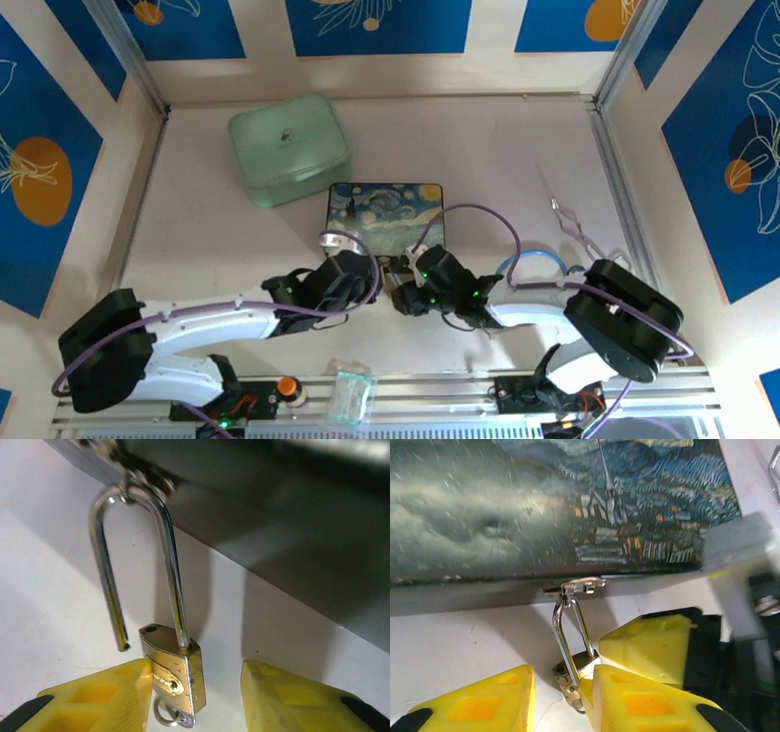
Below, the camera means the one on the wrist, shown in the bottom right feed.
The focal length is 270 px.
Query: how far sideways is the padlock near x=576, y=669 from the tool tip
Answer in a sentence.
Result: To line the gripper up with the padlock near x=576, y=669, it needs to move 0.8 centimetres right.
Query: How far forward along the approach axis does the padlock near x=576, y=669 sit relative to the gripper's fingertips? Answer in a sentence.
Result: Counting only the direction the gripper points, the padlock near x=576, y=669 is ahead of the jaw tips by 4.9 centimetres.
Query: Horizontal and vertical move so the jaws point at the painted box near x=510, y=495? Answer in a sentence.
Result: The in-plane displacement between the gripper axis and the painted box near x=510, y=495 amounts to 2.0 centimetres left and 5.5 centimetres up.
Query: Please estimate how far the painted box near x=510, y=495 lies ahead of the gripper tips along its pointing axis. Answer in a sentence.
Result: Ignoring sideways offset, the painted box near x=510, y=495 is ahead of the fingertips along the tool axis by 3.4 centimetres.
